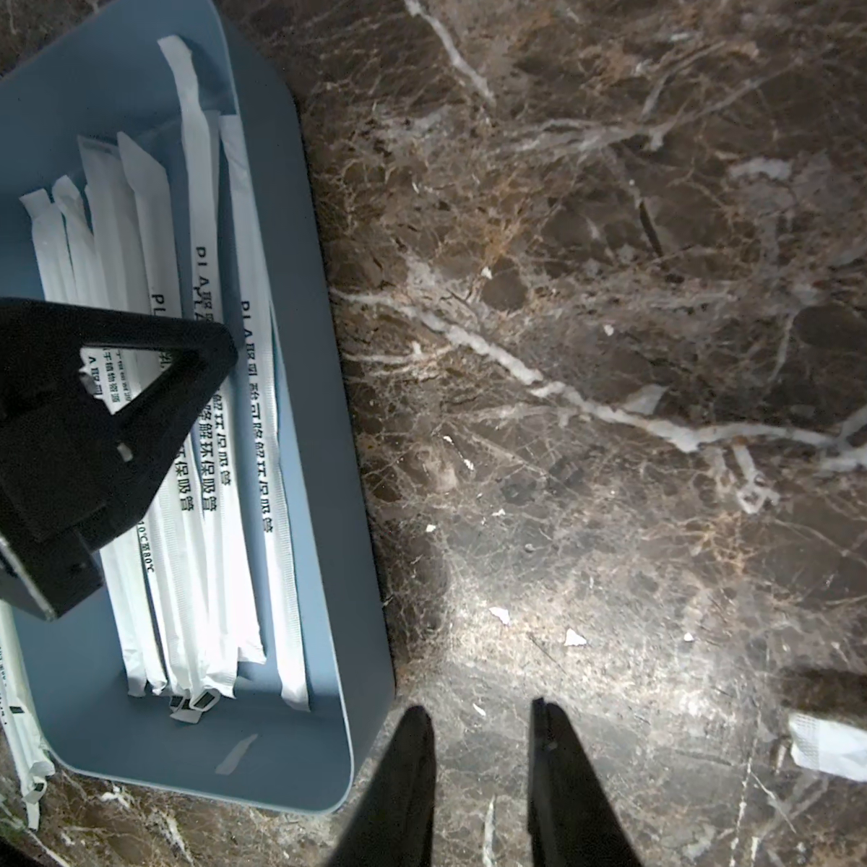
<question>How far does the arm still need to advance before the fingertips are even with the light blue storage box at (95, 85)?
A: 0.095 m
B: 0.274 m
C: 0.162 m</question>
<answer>C: 0.162 m</answer>
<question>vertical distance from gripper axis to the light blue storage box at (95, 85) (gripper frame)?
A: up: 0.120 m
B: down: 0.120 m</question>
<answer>A: up: 0.120 m</answer>
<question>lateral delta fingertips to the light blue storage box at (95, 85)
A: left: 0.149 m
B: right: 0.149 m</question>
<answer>A: left: 0.149 m</answer>
